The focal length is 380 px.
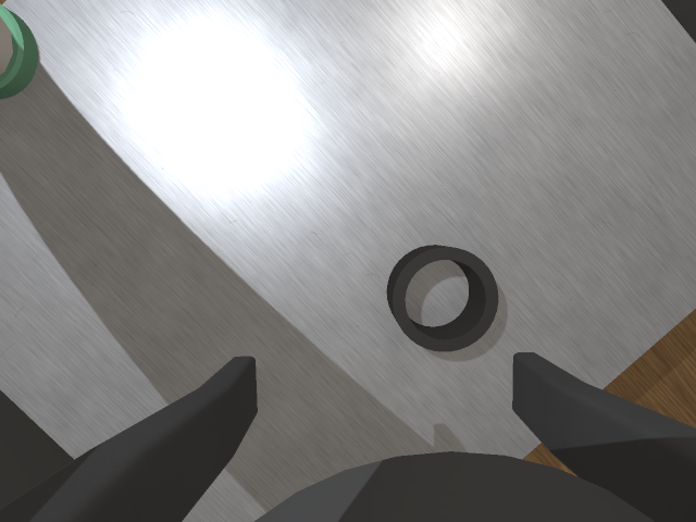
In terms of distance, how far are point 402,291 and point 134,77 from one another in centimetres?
34.2

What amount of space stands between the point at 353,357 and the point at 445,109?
0.905 ft

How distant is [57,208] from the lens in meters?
0.390

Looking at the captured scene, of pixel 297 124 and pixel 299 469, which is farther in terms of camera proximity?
pixel 299 469

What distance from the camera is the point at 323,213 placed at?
39.4 cm

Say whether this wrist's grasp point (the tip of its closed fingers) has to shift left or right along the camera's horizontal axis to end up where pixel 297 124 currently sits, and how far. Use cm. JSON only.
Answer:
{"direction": "left", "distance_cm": 6.5}

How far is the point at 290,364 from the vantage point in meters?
0.407

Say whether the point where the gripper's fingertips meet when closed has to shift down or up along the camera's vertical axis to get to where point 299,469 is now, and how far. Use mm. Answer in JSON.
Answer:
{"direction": "down", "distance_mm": 183}

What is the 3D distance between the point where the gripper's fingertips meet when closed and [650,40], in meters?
0.466

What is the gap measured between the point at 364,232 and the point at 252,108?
170 mm

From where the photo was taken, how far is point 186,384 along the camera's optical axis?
0.408m

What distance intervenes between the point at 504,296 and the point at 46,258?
483 millimetres

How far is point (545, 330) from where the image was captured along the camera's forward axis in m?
0.408

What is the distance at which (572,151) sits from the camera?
39.2 cm

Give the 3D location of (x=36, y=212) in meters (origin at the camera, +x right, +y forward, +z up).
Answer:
(-0.322, 0.390, 0.050)

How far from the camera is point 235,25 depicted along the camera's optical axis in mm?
378

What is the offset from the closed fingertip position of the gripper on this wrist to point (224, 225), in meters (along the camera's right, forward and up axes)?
(-0.142, 0.251, 0.083)

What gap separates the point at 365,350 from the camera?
1.335 ft

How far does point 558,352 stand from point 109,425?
0.493 meters

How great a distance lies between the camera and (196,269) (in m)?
0.397

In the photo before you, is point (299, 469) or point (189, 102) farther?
point (299, 469)

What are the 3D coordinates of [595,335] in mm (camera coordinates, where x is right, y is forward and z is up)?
(267, 409, -81)

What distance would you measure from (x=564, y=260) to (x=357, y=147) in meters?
0.250

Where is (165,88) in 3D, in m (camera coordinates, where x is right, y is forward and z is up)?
(-0.184, 0.382, 0.174)
